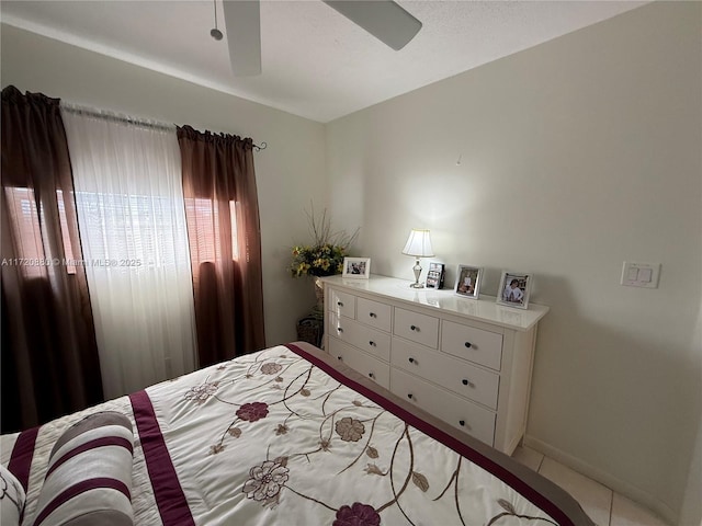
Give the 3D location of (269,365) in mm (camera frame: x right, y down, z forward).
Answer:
(-408, 512, 1397)

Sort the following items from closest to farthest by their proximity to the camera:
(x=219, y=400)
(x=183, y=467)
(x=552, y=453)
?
1. (x=183, y=467)
2. (x=219, y=400)
3. (x=552, y=453)

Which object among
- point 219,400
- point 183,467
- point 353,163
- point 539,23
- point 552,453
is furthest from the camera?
point 353,163

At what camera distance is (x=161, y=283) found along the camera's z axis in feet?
6.51

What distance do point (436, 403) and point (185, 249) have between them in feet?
6.61

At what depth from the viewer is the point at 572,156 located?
1.50 m

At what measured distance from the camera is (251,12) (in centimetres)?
91

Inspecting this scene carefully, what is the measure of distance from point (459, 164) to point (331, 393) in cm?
167

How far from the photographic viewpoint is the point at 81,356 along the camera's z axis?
172 cm

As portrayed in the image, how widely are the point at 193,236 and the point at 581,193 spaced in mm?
2456

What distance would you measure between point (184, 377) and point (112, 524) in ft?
2.54

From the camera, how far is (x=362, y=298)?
6.75ft

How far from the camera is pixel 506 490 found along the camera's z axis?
0.76 m

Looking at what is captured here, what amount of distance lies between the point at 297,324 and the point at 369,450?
204 centimetres

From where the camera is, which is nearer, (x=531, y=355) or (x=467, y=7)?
(x=467, y=7)

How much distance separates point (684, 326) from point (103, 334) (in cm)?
313

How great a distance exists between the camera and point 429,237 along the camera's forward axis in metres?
2.05

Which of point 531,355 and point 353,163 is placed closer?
point 531,355

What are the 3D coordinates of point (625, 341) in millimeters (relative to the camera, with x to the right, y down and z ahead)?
(1384, 395, 1410)

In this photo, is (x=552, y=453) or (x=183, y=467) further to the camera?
(x=552, y=453)

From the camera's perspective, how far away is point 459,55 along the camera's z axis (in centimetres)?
169

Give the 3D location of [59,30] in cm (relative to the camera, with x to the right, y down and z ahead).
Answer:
(-158, -126, 151)

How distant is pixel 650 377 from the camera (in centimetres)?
135
